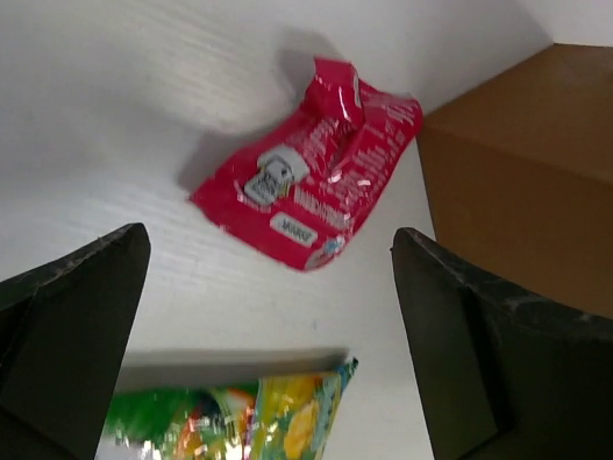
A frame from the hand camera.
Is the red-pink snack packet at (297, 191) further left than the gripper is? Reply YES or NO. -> NO.
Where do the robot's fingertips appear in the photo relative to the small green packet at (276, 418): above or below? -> Above.
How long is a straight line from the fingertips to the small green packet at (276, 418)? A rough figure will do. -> 5 inches.
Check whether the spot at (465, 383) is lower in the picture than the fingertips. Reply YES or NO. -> YES.
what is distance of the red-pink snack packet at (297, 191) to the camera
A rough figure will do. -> 8 inches.
